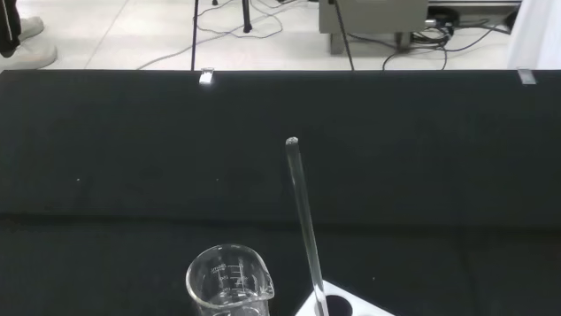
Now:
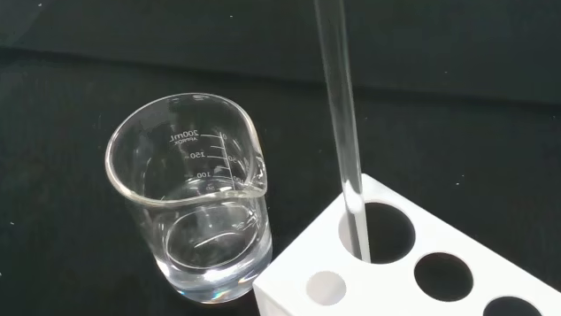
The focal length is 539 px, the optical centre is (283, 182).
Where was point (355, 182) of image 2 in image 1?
[320, 285]
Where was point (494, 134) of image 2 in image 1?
[391, 247]
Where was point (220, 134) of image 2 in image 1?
[240, 264]
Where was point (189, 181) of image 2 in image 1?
[220, 292]
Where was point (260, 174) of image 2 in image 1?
[270, 285]
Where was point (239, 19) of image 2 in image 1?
[222, 181]
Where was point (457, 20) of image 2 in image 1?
[362, 175]
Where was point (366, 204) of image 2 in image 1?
[326, 296]
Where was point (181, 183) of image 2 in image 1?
[216, 293]
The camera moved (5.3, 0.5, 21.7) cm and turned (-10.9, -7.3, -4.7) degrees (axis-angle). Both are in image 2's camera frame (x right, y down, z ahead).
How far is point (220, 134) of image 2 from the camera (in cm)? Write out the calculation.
In image 1: (240, 264)
Lens distortion: small
Without the rotation = (240, 264) rotated by (10.9, 7.3, 4.7) degrees = (307, 160)
Shift in x = 307 - 220 = 87 px
Pixels from centre = 307 - 283 = 24 px
Depth = (focal length * move right - pixels from centre * move ahead) / shift = (539 * 5.3 - 24 * 21.7) / 87 = (2856.7 - 520.8) / 87 = 2335.9 / 87 = 26.8 cm
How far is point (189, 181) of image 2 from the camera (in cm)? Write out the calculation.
In image 1: (220, 292)
Lens distortion: small
Without the rotation = (220, 292) rotated by (10.9, 7.3, 4.7) degrees = (285, 185)
Shift in x = 285 - 189 = 96 px
Pixels from centre = 285 - 283 = 2 px
Depth = (focal length * move right - pixels from centre * move ahead) / shift = (539 * 5.3 - 2 * 21.7) / 96 = (2856.7 - 43.4) / 96 = 2813.3 / 96 = 29.3 cm
